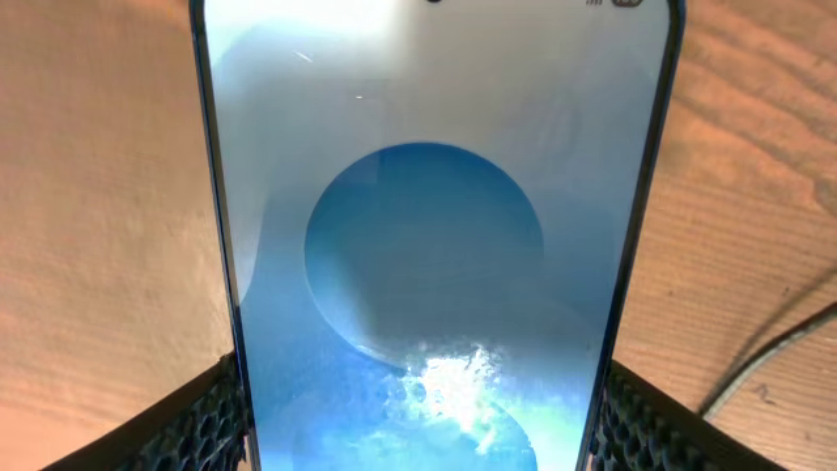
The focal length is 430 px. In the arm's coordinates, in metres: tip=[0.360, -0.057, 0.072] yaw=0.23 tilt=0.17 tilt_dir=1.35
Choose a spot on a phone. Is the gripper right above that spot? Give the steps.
Phone: at (432, 236)
Where the gripper would land: (417, 386)
Gap right in the picture ≈ 0.002 m
Gap up in the picture ≈ 0.038 m
Picture right, in the arm's axes = (cos(yaw), sin(yaw)) = (cos(0.23), sin(0.23)) = (0.974, 0.228)
Picture up, in the arm's axes = (-sin(yaw), cos(yaw)) = (-0.228, 0.974)
Move = gap right · picture right + gap up · picture up = 0.002 · (0.974, 0.228) + 0.038 · (-0.228, 0.974) = (-0.007, 0.037) m
Goal = tip + move = (0.360, -0.057) + (-0.007, 0.037) = (0.353, -0.020) m
Length of the move = √((-0.007)² + 0.037²) = 0.038 m
Lined up (within 0.02 m)? 0.038 ≥ 0.02, so no
